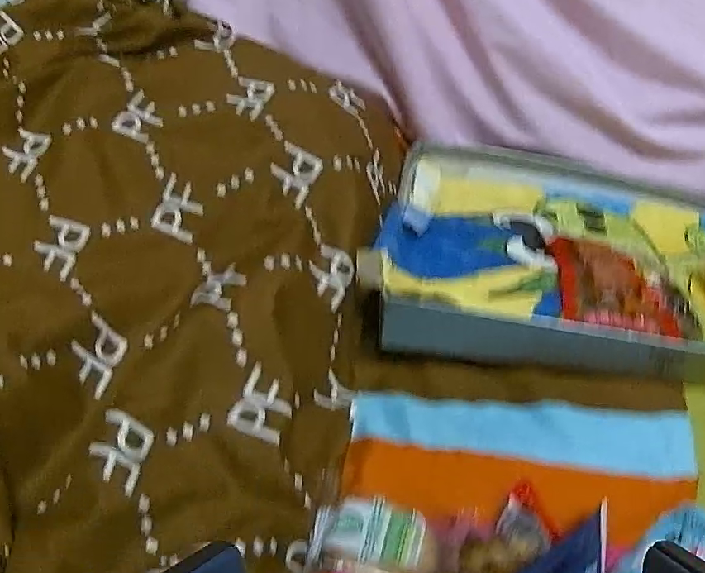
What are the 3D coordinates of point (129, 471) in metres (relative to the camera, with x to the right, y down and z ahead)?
(-0.092, 0.071, 0.232)

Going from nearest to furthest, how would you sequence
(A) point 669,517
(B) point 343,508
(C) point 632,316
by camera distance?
(B) point 343,508 < (A) point 669,517 < (C) point 632,316

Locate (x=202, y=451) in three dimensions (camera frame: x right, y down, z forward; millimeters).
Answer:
(-67, 69, 258)

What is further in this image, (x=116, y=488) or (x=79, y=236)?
(x=79, y=236)

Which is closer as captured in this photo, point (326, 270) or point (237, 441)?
point (237, 441)

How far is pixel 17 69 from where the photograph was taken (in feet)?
1.15

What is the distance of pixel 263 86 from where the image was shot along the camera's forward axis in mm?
396

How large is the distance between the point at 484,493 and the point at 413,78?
0.38 meters

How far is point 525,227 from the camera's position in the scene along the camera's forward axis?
48.2 centimetres

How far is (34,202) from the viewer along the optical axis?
0.31 m

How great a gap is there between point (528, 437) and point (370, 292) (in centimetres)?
12.6

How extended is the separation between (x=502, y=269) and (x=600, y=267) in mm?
69

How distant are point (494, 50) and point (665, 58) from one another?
166 mm

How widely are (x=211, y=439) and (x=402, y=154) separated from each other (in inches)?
11.86

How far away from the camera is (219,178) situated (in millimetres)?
349

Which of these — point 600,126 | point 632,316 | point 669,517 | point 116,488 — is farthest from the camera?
point 600,126

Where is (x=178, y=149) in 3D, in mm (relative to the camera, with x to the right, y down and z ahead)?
(-104, -84, 354)

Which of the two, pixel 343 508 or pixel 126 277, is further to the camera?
pixel 126 277

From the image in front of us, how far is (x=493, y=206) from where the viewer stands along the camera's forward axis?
0.51 meters

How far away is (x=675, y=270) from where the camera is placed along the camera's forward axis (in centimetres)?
44.9

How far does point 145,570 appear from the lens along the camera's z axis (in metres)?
0.21

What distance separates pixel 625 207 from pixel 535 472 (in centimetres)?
32.6

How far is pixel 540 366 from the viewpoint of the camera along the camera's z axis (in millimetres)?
352
